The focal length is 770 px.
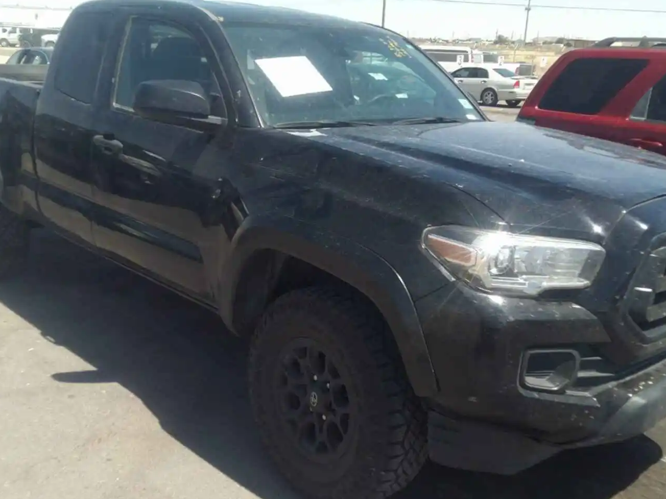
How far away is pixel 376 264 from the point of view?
2686mm

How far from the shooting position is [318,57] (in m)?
3.85

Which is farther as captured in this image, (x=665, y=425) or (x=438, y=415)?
(x=665, y=425)

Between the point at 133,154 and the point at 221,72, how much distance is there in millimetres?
686

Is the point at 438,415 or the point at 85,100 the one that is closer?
the point at 438,415

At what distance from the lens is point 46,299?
5.51 metres

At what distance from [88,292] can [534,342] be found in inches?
159

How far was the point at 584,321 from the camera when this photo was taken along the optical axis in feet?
8.22

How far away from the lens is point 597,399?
8.30ft

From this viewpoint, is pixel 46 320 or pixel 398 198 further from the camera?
pixel 46 320

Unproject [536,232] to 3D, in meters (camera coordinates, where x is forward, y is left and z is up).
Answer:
(2.54, -0.67, 0.05)

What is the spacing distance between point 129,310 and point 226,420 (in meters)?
1.78

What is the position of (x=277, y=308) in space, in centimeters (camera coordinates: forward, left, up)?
(316, 23, -24)

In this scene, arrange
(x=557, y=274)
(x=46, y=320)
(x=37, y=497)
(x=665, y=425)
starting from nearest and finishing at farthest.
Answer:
(x=557, y=274), (x=37, y=497), (x=665, y=425), (x=46, y=320)

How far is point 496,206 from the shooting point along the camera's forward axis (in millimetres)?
2599

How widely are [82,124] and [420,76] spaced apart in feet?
6.25

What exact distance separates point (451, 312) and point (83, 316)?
3.38 m

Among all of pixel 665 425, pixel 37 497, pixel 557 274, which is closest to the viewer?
pixel 557 274

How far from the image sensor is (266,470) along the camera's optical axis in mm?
3411

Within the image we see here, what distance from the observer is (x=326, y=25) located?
4158 millimetres

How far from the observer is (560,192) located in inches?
106

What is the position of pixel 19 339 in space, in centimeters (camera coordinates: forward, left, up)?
(475, 193, -55)

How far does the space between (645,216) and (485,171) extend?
0.57 meters
